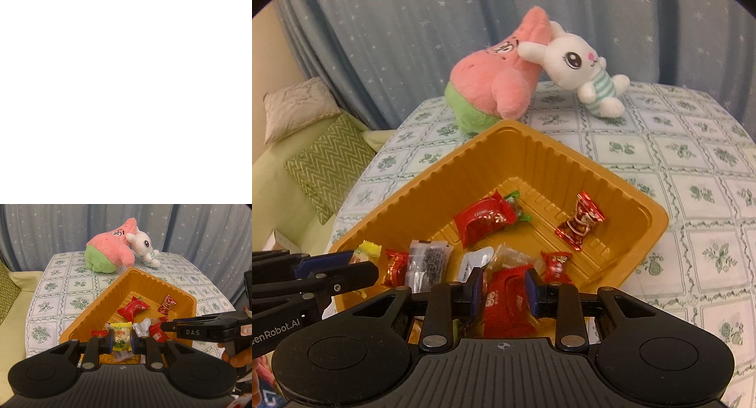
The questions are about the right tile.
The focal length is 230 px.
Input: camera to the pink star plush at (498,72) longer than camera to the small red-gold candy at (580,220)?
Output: yes
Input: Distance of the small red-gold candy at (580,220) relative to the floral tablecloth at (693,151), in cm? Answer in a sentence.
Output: The floral tablecloth at (693,151) and the small red-gold candy at (580,220) are 25.1 centimetres apart.
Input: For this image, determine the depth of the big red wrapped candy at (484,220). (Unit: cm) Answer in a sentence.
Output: The camera sees the big red wrapped candy at (484,220) at a depth of 23.4 centimetres.
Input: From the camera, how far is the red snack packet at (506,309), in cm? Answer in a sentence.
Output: Looking through the camera, the red snack packet at (506,309) is about 17.8 centimetres away.
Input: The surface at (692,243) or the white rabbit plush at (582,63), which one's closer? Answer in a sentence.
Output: In the depth comparison of the white rabbit plush at (582,63) and the surface at (692,243), the closer one is the surface at (692,243).
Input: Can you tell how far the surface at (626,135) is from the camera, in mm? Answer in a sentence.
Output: The distance from the camera to the surface at (626,135) is 311 millimetres.
